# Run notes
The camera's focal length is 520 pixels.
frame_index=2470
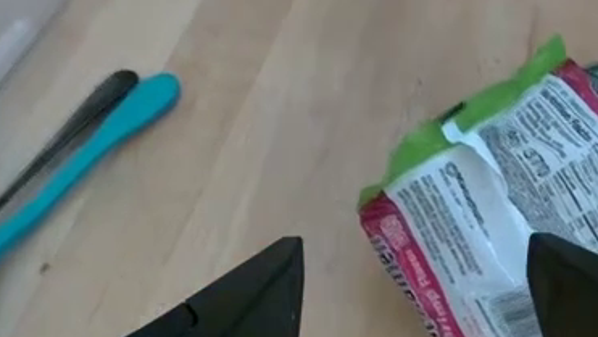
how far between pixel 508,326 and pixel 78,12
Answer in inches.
10.4 inches.

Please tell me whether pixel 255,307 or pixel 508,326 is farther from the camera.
Pixel 508,326.

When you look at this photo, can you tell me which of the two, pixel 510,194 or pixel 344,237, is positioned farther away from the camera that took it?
Pixel 344,237.

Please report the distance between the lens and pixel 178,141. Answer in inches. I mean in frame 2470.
10.4 inches.

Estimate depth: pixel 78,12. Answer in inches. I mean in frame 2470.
11.6 inches.

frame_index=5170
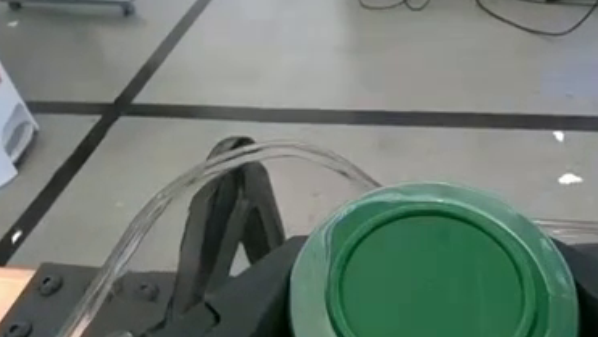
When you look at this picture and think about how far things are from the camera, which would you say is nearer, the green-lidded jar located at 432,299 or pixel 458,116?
The green-lidded jar located at 432,299.

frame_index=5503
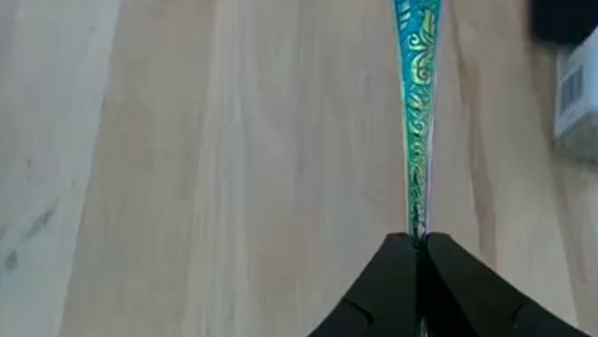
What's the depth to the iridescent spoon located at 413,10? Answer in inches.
4.4 inches.

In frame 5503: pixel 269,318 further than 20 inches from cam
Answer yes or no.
No.

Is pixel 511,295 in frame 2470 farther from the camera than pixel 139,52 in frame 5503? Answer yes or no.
No.

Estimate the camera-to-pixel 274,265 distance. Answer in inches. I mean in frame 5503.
9.4 inches.

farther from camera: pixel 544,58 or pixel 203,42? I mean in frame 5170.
Pixel 203,42.

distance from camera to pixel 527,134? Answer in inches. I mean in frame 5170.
54.2 inches.

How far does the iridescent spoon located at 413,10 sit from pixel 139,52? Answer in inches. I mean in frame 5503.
7.7 inches.

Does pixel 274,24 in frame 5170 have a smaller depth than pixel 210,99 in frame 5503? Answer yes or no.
No.

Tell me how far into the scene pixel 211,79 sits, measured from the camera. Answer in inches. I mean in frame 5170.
73.1 inches.

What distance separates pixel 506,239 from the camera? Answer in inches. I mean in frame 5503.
10.1 inches.

